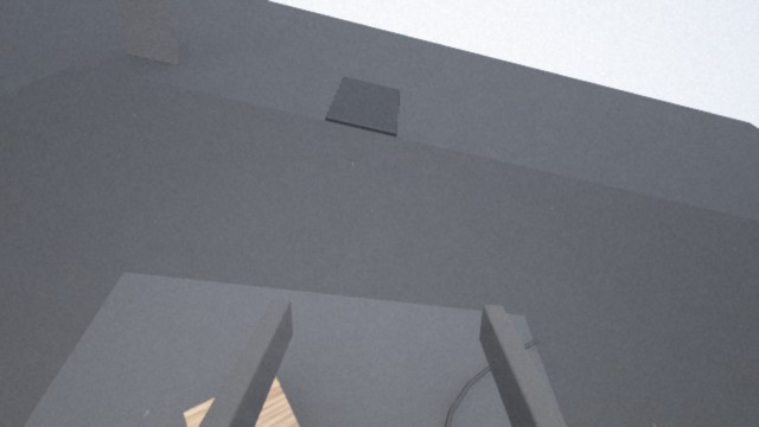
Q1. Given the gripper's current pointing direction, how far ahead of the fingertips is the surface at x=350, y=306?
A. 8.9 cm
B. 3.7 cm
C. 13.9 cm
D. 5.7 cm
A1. C

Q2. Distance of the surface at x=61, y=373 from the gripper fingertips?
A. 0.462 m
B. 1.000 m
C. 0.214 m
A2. C

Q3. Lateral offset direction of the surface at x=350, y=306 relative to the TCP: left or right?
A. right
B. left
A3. B

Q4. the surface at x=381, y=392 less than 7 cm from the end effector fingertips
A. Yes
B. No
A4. B

